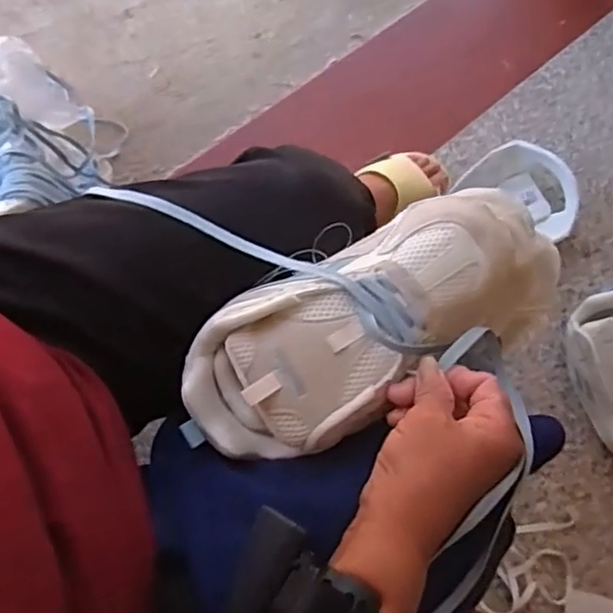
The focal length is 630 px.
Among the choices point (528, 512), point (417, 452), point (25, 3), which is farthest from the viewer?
point (25, 3)

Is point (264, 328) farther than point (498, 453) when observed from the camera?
Yes

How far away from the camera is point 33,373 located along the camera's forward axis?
13.87 inches

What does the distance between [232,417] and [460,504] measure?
0.159 metres

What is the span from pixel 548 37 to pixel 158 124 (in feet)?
2.116

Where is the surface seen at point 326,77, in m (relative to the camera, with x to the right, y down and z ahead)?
(0.032, -0.354, 0.954)

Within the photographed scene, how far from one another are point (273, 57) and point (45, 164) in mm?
405

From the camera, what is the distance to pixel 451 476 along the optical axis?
1.020ft

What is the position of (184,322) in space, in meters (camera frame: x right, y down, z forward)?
(-0.078, 0.010, 0.412)

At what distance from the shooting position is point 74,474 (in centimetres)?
34.2

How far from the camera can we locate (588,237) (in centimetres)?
91.5

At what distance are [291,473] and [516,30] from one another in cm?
88.7

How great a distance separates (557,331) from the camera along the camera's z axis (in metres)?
0.872

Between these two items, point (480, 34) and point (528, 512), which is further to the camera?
point (480, 34)

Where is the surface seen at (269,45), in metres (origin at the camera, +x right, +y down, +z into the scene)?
(-0.060, -0.425, 1.005)

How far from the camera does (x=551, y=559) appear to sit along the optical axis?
2.587 ft

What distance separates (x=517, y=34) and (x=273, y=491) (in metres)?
0.898

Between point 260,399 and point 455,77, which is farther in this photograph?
point 455,77

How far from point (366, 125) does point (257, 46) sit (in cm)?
23.7

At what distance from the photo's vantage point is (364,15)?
101.3 cm

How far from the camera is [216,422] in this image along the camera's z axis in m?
0.398

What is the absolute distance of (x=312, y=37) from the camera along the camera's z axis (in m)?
0.989

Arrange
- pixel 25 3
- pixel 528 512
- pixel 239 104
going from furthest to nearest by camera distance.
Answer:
pixel 25 3 → pixel 239 104 → pixel 528 512
